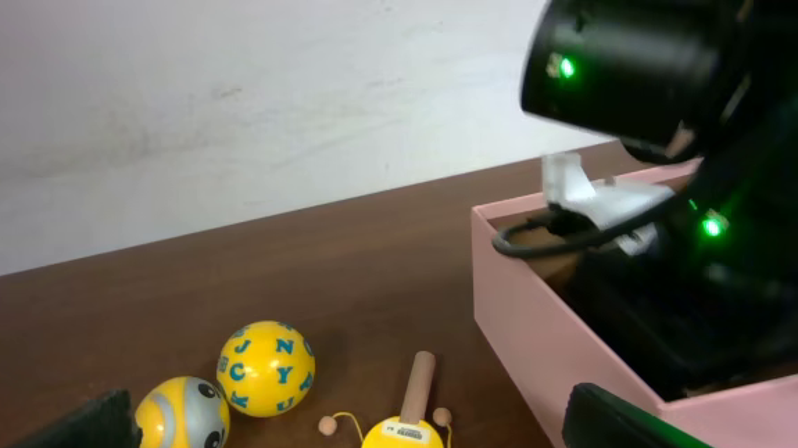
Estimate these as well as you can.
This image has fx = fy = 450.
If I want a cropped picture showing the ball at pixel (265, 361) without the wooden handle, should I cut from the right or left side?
right
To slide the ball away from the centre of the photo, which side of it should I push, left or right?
right
